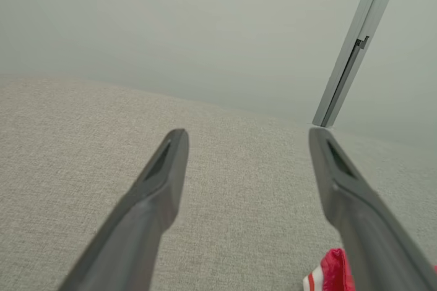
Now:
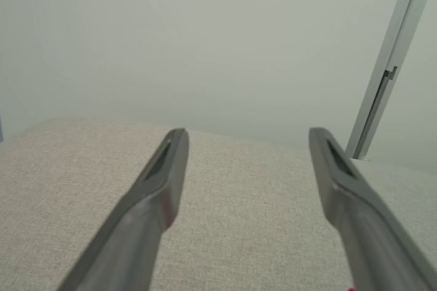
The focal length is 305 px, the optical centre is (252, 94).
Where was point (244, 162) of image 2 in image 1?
[205, 127]
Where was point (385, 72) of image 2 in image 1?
[357, 41]
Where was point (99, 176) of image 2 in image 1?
[39, 137]
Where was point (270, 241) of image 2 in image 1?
[228, 208]
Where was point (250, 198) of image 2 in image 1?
[209, 163]
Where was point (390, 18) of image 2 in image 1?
out of view
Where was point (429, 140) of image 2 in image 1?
[393, 111]
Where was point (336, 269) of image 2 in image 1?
[296, 236]
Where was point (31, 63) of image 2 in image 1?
out of view
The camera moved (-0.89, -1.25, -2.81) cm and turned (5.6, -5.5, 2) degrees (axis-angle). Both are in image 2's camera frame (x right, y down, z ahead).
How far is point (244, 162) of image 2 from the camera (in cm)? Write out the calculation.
Match in image 1: (205, 127)
Lens distortion: small
With the camera's turn undone = (205, 127) rotated by (-5.6, 5.5, -2) degrees = (236, 158)
Shift in x = 236 - 244 = -8 px, too small to triangulate
Depth by eye ~ 41.9 cm
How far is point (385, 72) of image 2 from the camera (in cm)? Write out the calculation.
Match in image 1: (357, 41)
Lens distortion: small
With the camera's turn undone = (357, 41) rotated by (-5.6, 5.5, -2) degrees = (388, 66)
Shift in y = 66 - 72 = -6 px, too small to triangulate
Depth by eye ~ 74.6 cm
